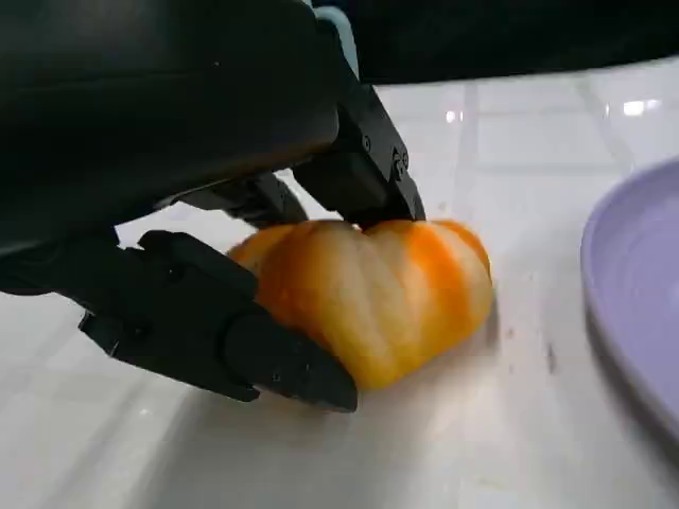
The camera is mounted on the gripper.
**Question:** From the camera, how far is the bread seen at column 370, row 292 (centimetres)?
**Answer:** 12.2 centimetres

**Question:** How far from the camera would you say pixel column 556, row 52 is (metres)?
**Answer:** 0.537 metres

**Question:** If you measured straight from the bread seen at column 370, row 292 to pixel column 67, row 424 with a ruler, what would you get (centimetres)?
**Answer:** 13.1 centimetres

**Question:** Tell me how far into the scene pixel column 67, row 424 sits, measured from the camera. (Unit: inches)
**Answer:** 6.2 inches

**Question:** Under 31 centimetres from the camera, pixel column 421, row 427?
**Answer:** yes

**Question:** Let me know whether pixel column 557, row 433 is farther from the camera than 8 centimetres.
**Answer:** yes

